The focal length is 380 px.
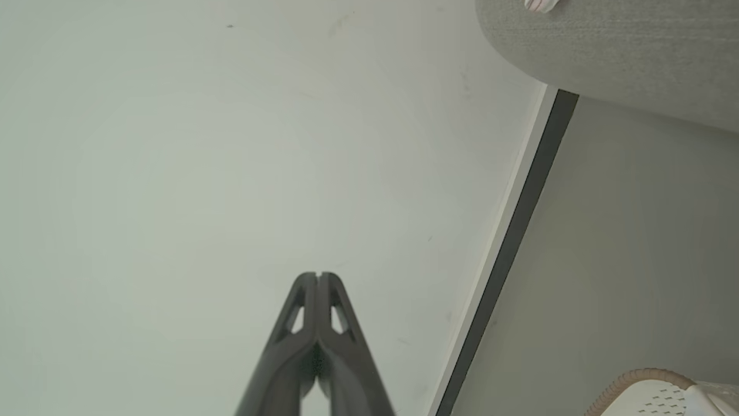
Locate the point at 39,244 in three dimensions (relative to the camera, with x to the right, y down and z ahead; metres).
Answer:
(-0.638, 0.064, 0.644)

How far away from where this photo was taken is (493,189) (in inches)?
30.28

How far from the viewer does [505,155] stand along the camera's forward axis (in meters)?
0.747

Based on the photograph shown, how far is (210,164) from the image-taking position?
0.650m

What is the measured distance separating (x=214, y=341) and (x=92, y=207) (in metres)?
0.380

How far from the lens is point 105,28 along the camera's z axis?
1.788 feet

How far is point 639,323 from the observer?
55.2 centimetres

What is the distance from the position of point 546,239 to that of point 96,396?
1093 mm

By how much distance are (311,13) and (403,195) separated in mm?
339

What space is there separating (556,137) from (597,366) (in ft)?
1.315

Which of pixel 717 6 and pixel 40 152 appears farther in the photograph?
pixel 40 152

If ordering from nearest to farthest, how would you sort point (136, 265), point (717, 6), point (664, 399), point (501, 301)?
point (717, 6) < point (664, 399) < point (136, 265) < point (501, 301)

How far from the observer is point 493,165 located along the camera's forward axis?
0.749 m

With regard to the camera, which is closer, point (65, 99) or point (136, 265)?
point (65, 99)

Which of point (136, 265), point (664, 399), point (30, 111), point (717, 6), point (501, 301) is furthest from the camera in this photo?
point (501, 301)

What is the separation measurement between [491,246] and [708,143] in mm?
385

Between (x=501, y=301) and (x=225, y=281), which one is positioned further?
(x=501, y=301)

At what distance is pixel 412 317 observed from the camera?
2.829 feet

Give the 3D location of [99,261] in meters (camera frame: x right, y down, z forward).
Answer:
(-0.537, 0.101, 0.678)

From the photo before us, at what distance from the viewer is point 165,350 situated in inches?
30.90

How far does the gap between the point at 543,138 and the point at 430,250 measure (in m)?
0.288

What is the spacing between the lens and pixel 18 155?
0.581 metres

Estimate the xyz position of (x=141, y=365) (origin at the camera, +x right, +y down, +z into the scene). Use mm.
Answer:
(-539, 368, 790)
